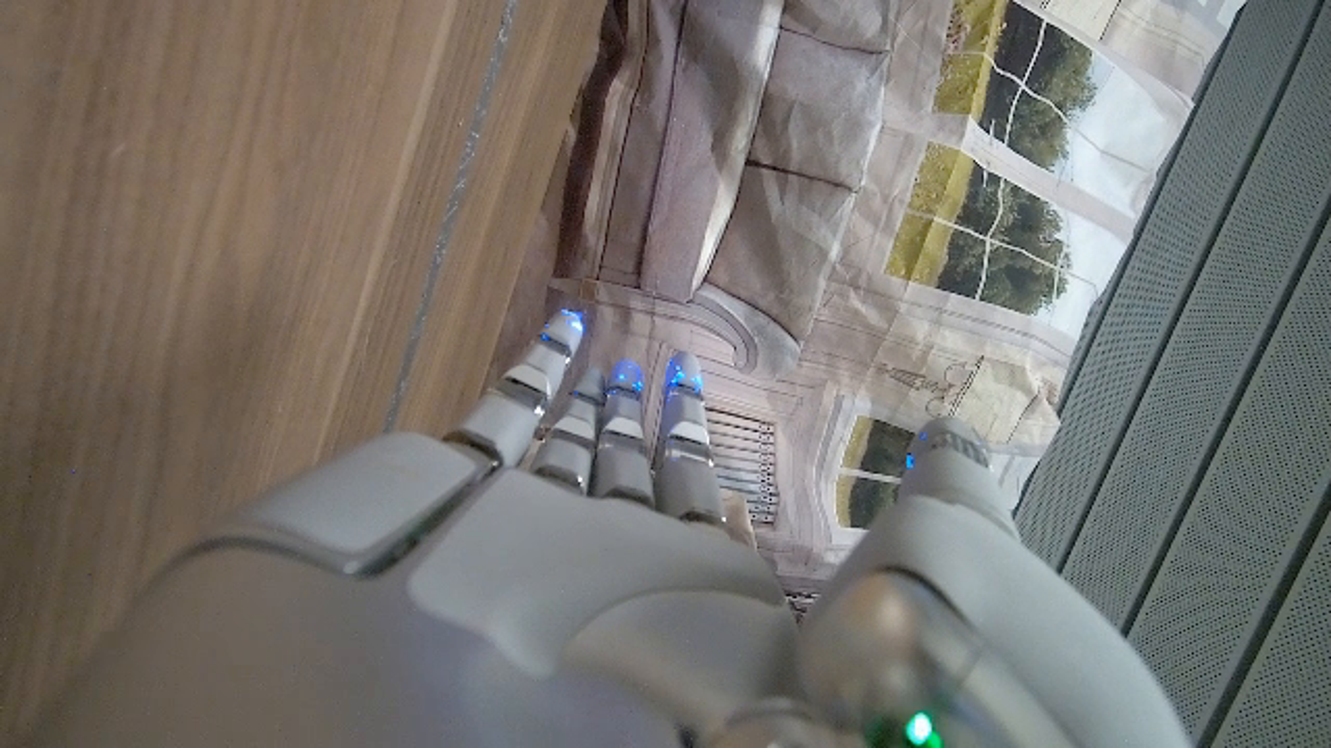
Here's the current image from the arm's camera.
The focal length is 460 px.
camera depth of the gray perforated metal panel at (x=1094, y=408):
1.303m
